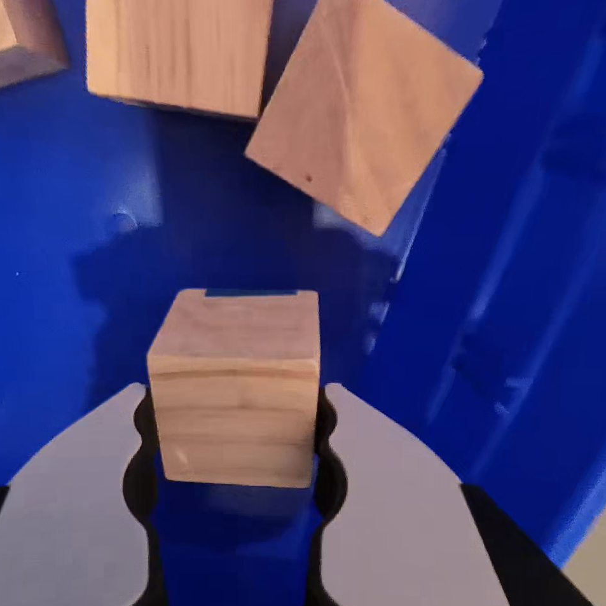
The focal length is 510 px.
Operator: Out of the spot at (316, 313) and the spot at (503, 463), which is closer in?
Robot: the spot at (503, 463)
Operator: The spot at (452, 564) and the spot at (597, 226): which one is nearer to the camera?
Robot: the spot at (452, 564)
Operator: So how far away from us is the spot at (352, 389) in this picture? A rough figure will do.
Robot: 0.19 meters
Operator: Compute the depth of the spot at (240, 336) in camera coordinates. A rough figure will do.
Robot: 0.12 meters
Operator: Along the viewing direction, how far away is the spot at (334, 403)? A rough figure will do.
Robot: 0.12 meters
